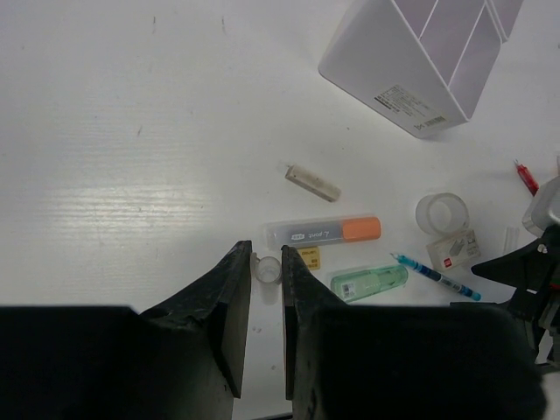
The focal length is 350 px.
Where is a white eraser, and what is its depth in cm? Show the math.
Location: (304, 178)
Edge pixels: (287, 169), (338, 197)
Size in pixels = √((338 - 287)² + (197 - 169)²) = 58 px
Actual size ≈ 5.6 cm
Depth = focal length × actual size / size in pixels = 350 × 5.6 / 58 = 33.8 cm
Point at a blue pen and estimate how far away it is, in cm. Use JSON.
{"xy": [403, 260], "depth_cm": 36.3}
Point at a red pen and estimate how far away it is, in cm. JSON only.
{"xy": [526, 175], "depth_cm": 41.3}
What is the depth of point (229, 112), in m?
0.330
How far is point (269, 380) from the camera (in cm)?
32.5
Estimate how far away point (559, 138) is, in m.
0.436
